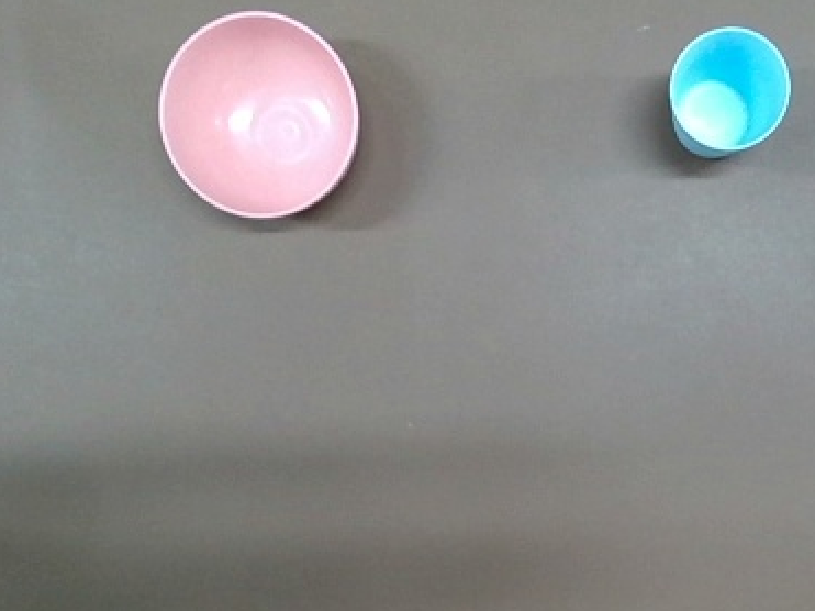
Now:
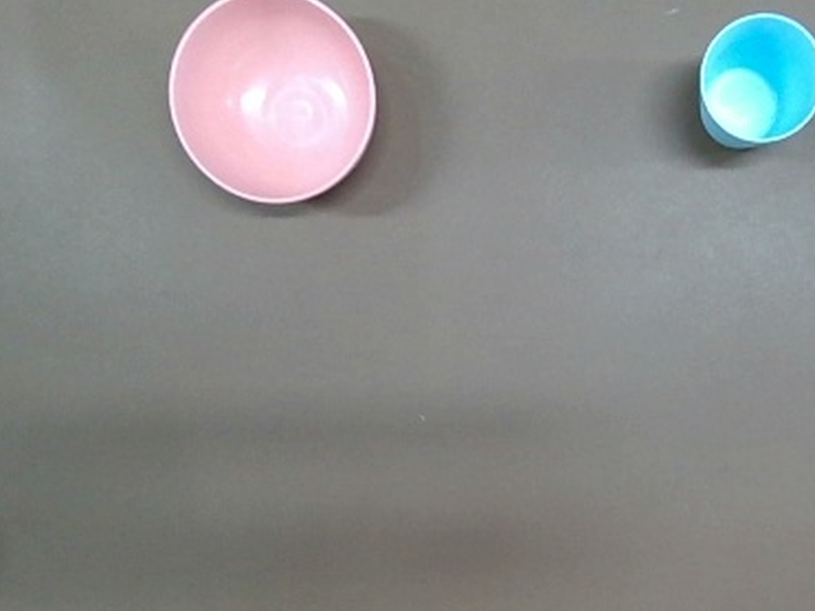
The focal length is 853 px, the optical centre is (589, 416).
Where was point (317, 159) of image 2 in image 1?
[303, 175]
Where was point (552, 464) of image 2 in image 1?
[537, 468]
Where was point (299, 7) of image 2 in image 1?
[285, 30]
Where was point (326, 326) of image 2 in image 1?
[314, 338]
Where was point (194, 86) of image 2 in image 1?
[183, 108]
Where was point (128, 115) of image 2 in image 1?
[120, 137]
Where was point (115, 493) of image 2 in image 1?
[110, 505]
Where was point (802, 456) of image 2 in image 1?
[781, 455]
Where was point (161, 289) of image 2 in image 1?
[153, 304]
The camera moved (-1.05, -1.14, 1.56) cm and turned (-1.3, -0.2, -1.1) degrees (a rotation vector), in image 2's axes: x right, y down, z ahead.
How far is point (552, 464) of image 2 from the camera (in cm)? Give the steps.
Match in image 1: (537, 468)
Lens distortion: small
Corrected for the turn = (537, 468) rotated by (1.3, 0.2, 1.1) degrees = (539, 448)
Disparity in y = 448 - 464 = -16 px
Pixels from centre = 448 - 416 = 32 px
Depth = (focal length · move down - pixels from centre · move ahead) / disparity = (853 · (-1.14) - 32 · 1.56) / (-16) = (-972.42 - 49.92) / (-16) = -1022.34 / (-16) = 63.9 cm
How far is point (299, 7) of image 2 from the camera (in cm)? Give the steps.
Match in image 1: (285, 30)
Lens distortion: small
Corrected for the turn = (285, 30) rotated by (1.3, 0.2, 1.1) degrees = (293, 1)
Disparity in x = 293 - 299 = -6 px, too small to triangulate
Depth by eye ≈ 55.1 cm
